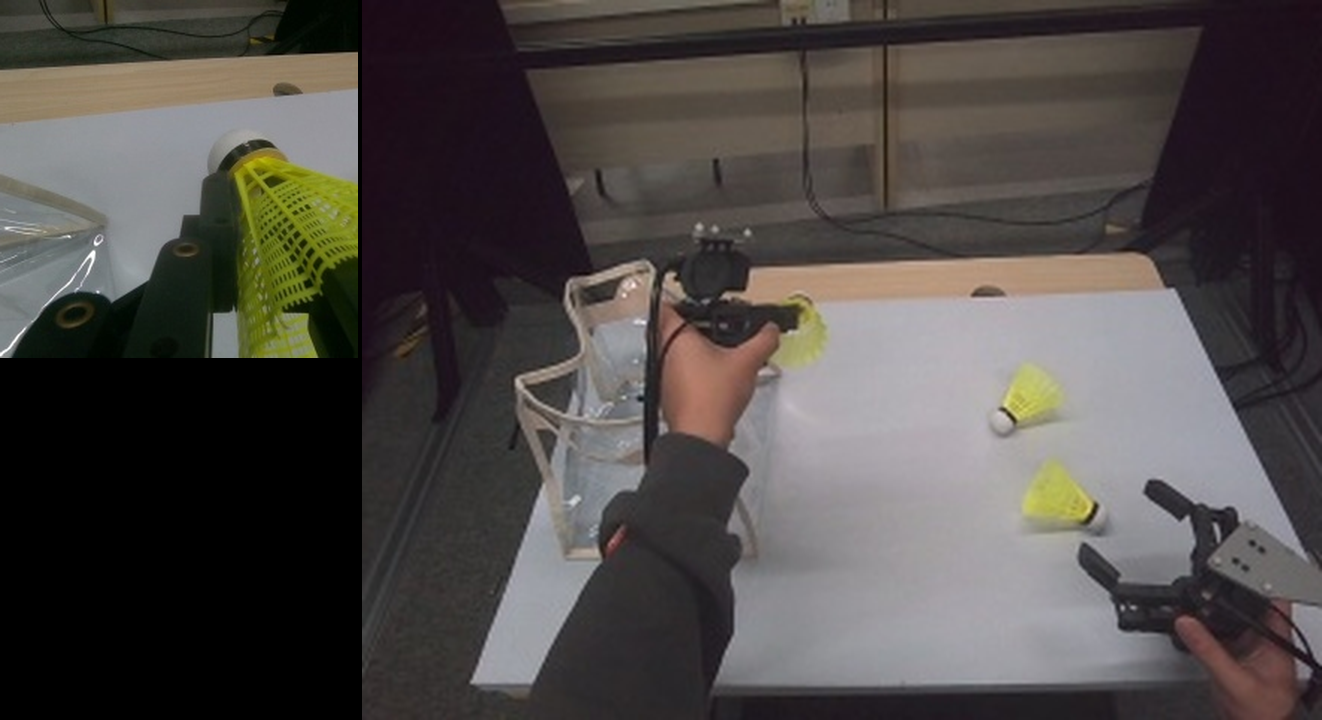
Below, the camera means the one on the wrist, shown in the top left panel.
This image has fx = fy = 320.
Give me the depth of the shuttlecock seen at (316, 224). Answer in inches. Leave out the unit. 3.0
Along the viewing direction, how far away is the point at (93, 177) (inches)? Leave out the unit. 12.7
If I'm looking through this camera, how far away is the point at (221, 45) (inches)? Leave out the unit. 62.0
